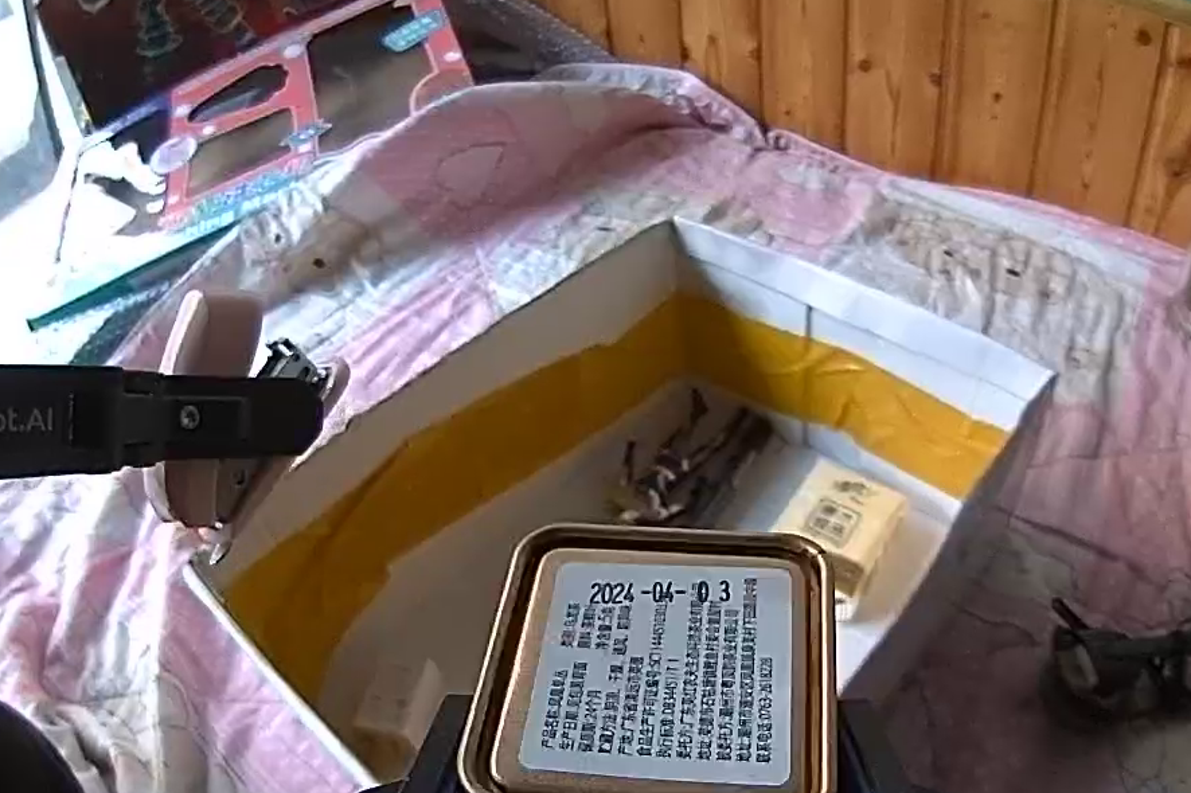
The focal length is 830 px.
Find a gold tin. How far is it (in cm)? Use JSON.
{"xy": [648, 754], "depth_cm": 9.2}
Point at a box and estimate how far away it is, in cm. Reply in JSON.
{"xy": [379, 549], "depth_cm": 36.3}
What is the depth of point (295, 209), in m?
0.590
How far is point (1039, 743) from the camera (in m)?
0.316
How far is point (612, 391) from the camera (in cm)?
42.9
